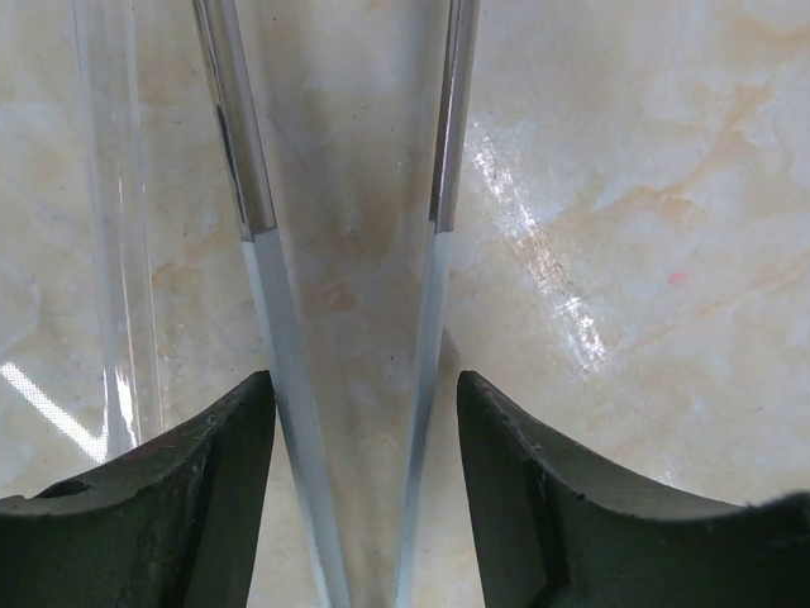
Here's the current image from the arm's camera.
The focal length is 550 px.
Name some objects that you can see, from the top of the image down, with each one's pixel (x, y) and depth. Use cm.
clear plastic strip: [104, 28], 13.5 cm
silver gray strip: [220, 38], 13.6 cm
silver gray strip: [458, 62], 13.7 cm

